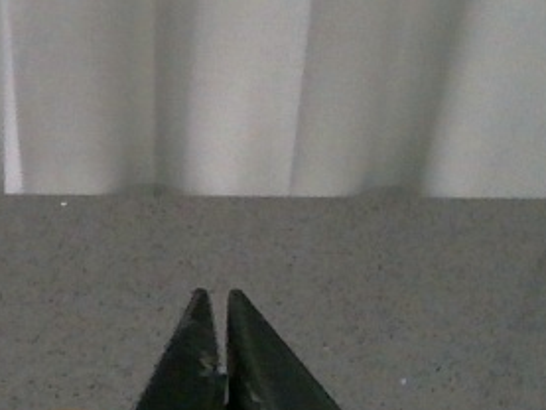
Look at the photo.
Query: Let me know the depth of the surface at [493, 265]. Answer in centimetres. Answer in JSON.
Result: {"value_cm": 59.9}
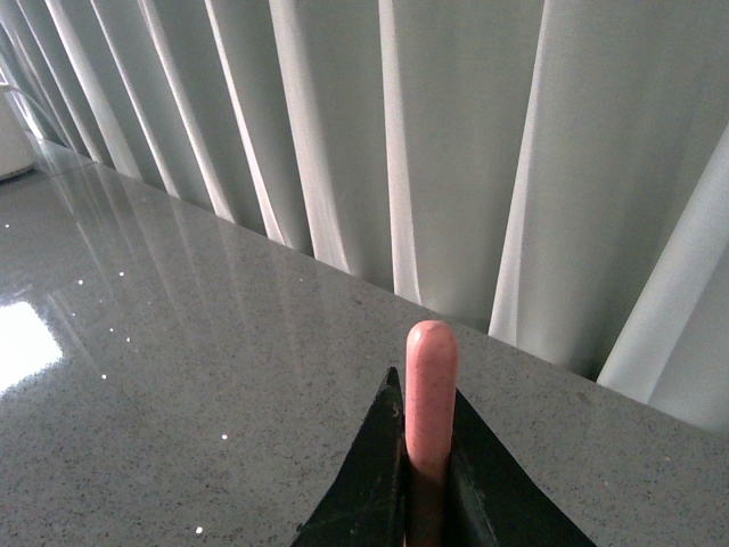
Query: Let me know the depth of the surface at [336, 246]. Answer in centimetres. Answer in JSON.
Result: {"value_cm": 62.5}
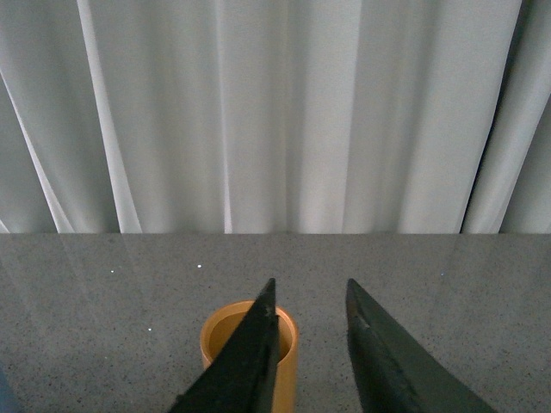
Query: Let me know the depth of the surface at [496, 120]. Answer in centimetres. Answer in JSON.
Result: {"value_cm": 56.4}
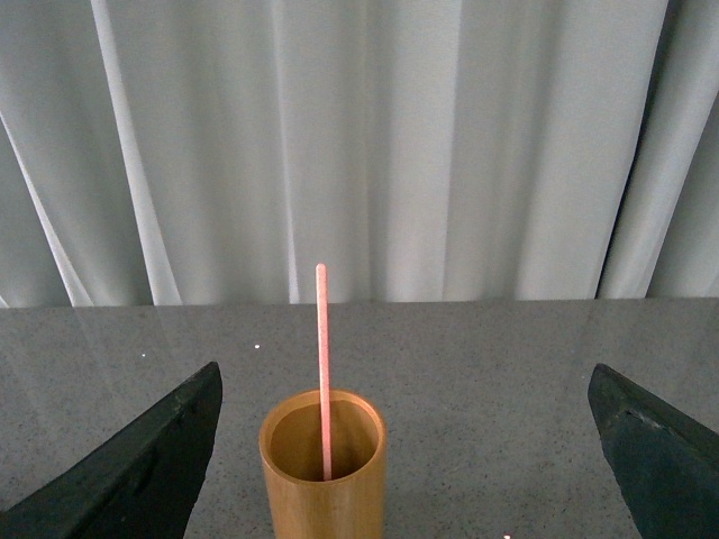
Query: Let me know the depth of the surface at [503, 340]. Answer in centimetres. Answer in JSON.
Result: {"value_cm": 57.9}
